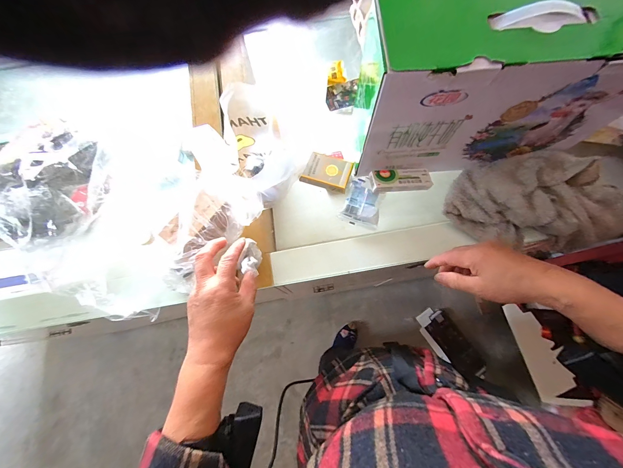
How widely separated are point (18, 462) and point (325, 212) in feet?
5.83

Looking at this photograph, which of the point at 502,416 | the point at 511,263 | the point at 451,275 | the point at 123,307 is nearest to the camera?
the point at 502,416

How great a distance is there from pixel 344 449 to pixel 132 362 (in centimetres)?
152.3

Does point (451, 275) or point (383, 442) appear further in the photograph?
point (451, 275)

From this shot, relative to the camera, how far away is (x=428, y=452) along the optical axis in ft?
0.61

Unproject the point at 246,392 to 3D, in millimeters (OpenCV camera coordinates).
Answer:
(-281, 680, 1133)

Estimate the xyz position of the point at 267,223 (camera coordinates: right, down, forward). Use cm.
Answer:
(-9.3, -2.2, 55.7)

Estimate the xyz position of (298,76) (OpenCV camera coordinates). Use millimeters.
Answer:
(-38, -442, 742)

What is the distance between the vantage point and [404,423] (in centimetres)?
21.6

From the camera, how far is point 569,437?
0.19 m

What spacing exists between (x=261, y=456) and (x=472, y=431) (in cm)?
122.1

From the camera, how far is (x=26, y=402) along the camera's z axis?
1.22m

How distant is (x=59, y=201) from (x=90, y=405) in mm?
1304

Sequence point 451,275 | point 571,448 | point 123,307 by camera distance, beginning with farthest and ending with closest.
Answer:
point 123,307 → point 451,275 → point 571,448

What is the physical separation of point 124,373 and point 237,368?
62.0 centimetres

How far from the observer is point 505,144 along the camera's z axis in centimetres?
43.2

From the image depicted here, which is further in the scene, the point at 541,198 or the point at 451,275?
the point at 541,198

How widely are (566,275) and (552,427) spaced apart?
0.17m

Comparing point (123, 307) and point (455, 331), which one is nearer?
point (123, 307)

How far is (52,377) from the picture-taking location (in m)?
1.20

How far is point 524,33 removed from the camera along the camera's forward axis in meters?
0.29

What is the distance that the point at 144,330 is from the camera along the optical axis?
54.54 inches

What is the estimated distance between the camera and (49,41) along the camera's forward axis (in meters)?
0.89
